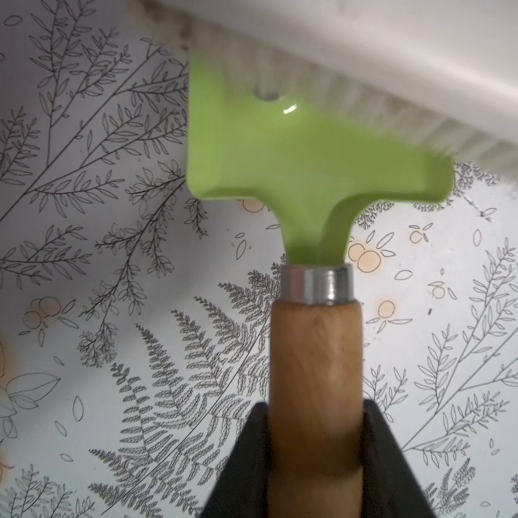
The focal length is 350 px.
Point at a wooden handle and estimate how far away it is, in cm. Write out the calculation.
Pixel: (316, 335)
Endpoints: (269, 415), (362, 416)
Size in pixels = sqrt((362 - 269)^2 + (416 - 415)^2) = 93 px
Real size: about 2.0 cm
Depth = focal length * real size / size in pixels = 350 * 2.0 / 93 = 7.5 cm
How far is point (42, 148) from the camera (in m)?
0.15
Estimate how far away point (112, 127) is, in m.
0.15
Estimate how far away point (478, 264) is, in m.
0.17
